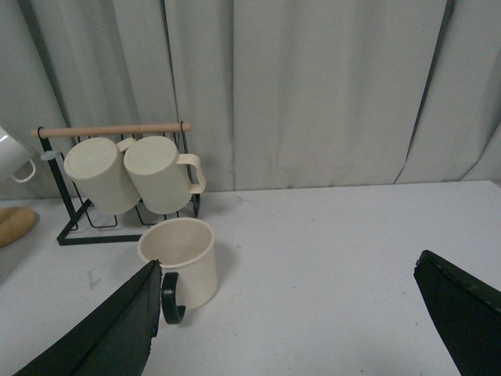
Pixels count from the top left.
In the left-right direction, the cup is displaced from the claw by 11 centimetres to the left.
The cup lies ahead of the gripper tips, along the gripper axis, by 27 centimetres.
